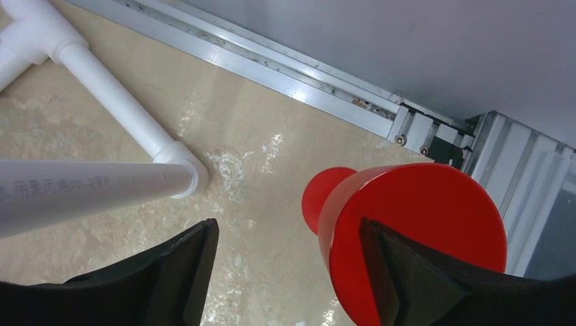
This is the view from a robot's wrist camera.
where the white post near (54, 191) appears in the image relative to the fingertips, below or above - above
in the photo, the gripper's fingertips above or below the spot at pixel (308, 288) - above
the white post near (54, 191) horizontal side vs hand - left
